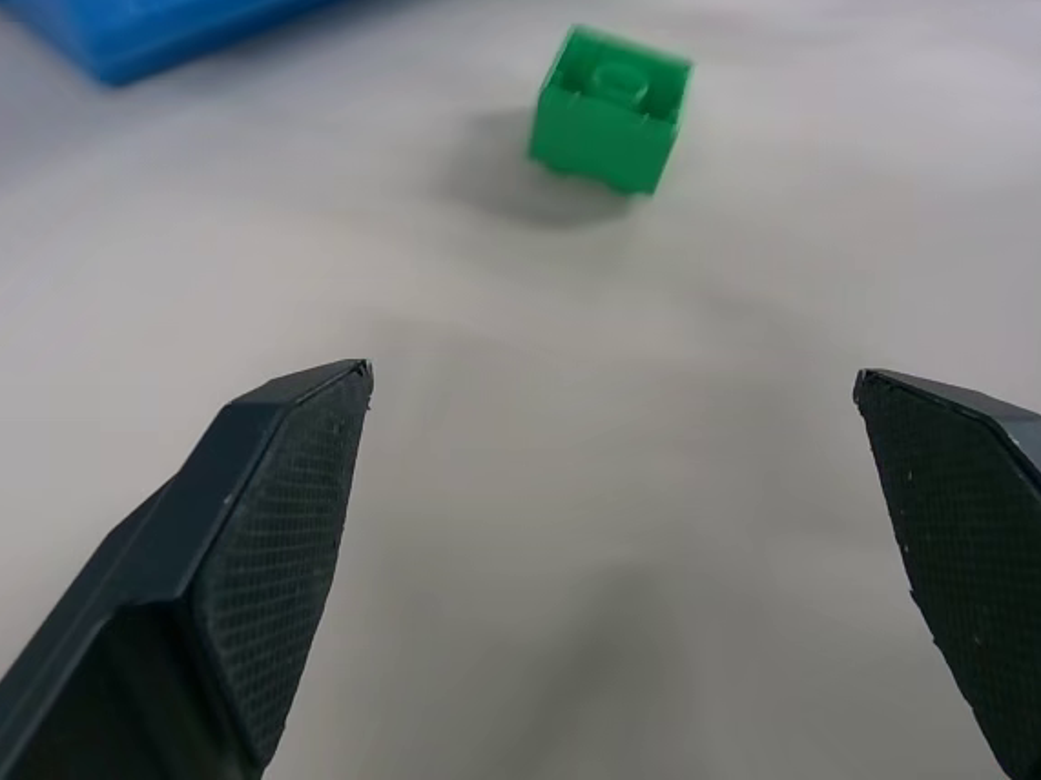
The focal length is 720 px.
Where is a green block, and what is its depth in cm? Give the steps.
Location: (613, 92)
Edge pixels: (542, 89), (677, 133)
Apparent size = √((677 − 542)² + (133 − 89)²) = 142 px
Physical size ≈ 3.2 cm
Distance = focal length × physical size ÷ apparent size = 720 × 3.2 ÷ 142 = 16.2 cm
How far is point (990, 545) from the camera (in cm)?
7.1
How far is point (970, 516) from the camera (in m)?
0.074
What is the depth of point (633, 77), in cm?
16.8
